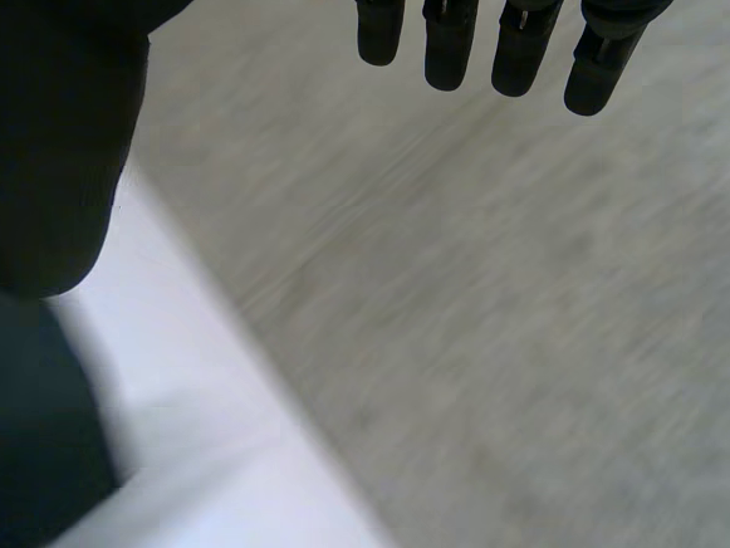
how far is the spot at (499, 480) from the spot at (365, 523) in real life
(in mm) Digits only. 165
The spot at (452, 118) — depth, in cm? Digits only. 59.6
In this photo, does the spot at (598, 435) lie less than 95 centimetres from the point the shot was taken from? Yes
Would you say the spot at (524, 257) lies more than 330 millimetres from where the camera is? Yes
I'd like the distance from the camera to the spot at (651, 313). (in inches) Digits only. 21.0
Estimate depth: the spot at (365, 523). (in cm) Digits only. 58.9
